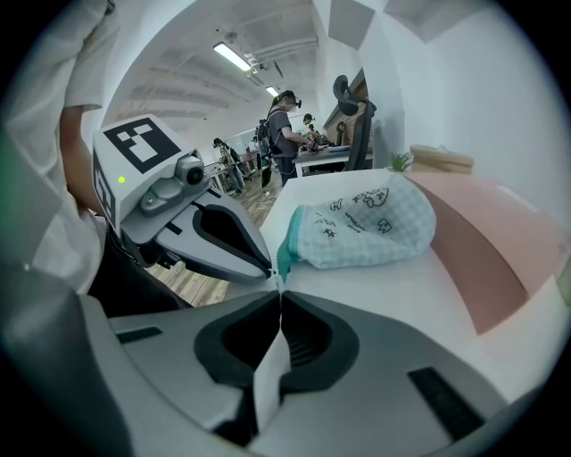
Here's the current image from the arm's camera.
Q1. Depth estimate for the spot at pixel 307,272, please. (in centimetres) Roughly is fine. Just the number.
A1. 14

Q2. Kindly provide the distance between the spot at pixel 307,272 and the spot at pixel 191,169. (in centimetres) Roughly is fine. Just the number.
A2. 15

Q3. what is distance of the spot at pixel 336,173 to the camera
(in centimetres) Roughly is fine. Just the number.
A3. 46

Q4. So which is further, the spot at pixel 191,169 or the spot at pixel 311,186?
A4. spot at pixel 311,186

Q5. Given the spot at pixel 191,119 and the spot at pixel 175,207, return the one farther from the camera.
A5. spot at pixel 191,119

